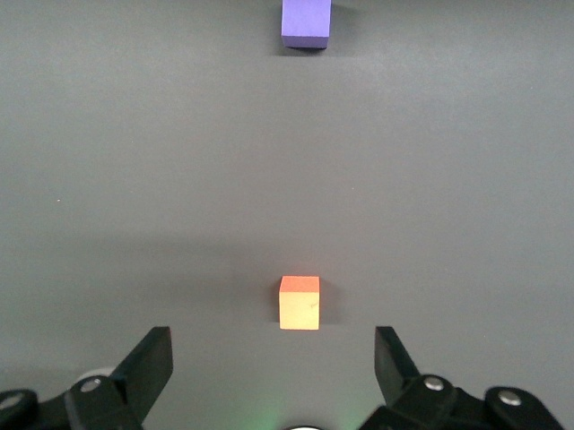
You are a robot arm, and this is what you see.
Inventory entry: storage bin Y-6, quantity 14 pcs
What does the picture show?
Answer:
An orange block and a purple block sit on a plain grey surface, with two black gripper fingers at the lower corners.
How far is point (274, 349) from me, looking through this camera? Use a full sentence.
Answer:
The estimated depth of point (274, 349) from the camera is 61.0 centimetres.
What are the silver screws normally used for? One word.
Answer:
Fastening
Where along the depth axis is the orange block at (300, 303), counting from the camera? Use a full sentence.
Answer:
The orange block at (300, 303) lies at roughly 52.8 centimetres from the camera.
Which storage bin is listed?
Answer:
The storage bin listed is Y-6.
